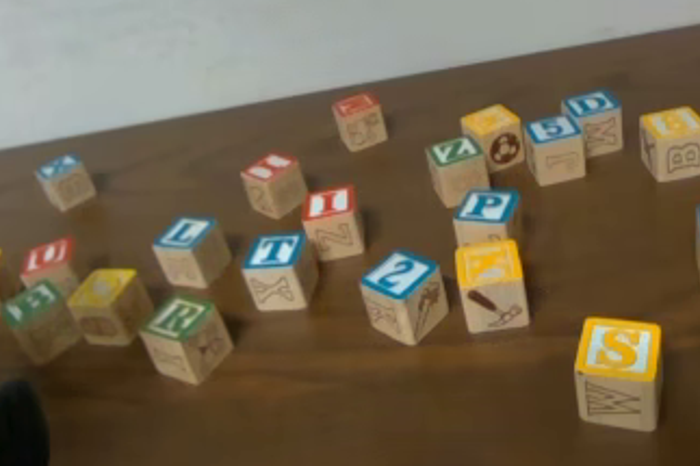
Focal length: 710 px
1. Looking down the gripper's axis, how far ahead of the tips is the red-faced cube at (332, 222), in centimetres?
about 28.4 cm
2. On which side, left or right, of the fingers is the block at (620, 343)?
right
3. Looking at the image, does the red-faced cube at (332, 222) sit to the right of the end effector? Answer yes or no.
no
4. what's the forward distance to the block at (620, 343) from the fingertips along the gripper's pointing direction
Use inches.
about 6.1 in
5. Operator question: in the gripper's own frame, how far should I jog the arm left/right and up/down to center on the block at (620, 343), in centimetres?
9.0 cm to the right, 10.3 cm down
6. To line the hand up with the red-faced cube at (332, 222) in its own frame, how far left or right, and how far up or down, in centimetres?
3.5 cm to the left, 11.8 cm down
